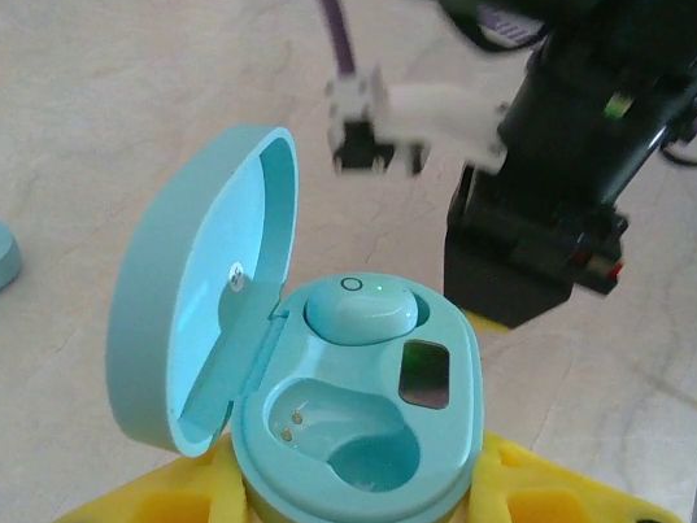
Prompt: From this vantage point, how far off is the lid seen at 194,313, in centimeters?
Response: 8.2cm.

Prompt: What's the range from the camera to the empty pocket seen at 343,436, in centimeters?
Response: 7.9cm.

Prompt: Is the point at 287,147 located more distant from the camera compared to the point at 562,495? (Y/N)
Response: Y.

